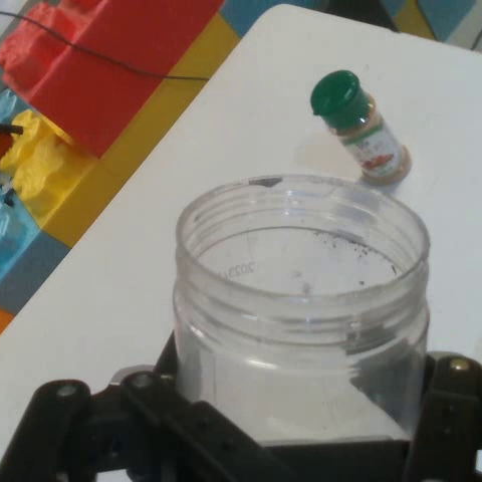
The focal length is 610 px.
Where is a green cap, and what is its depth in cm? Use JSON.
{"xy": [337, 99], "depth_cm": 42.0}
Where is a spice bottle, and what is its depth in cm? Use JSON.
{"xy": [351, 115], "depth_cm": 42.5}
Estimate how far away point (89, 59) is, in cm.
87.7
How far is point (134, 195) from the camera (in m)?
0.69
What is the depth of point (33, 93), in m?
0.87
